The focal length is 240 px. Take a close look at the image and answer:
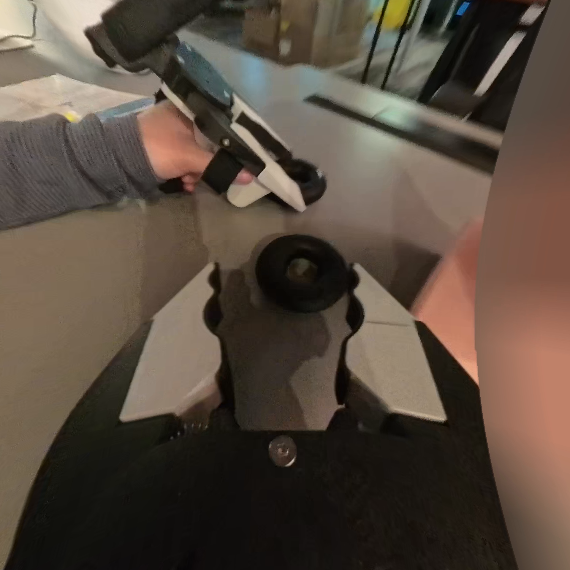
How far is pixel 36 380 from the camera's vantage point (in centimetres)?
14.7

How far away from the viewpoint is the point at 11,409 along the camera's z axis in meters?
0.138

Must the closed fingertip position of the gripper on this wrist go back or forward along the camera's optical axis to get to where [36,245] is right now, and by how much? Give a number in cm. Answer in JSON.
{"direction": "forward", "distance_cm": 5.3}

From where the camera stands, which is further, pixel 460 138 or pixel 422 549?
pixel 460 138

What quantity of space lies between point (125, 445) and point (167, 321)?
4.3 cm

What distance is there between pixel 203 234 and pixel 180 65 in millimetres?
122

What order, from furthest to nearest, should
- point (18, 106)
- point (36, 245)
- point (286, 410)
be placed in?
point (18, 106) > point (36, 245) > point (286, 410)

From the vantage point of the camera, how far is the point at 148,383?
0.223ft

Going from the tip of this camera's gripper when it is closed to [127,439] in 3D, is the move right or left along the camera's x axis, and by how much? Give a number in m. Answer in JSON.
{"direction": "left", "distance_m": 0.036}

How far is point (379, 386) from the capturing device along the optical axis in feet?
0.219

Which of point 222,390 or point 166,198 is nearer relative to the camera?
point 222,390

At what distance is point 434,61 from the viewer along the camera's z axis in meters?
3.645

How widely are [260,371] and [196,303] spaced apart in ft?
0.269

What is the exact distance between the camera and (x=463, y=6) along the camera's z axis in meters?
4.132

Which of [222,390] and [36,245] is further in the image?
[36,245]

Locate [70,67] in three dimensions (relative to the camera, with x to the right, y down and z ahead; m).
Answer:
(-0.433, -0.439, 0.483)

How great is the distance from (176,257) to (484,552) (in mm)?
224

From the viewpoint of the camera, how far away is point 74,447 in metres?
0.054

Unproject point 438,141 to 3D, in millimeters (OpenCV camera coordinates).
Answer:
(255, -239, 398)

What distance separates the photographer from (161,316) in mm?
92

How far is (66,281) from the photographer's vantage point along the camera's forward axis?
18.8cm

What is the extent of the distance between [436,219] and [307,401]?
249mm

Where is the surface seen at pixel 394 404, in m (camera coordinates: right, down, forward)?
(0.029, 0.031, 0.062)

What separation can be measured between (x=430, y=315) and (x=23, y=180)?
0.318 m

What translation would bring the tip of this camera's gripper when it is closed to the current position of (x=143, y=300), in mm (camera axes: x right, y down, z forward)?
(-109, 25, 31)

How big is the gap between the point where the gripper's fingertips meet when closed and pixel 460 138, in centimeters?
46.2

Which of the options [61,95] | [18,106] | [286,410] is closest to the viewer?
[286,410]
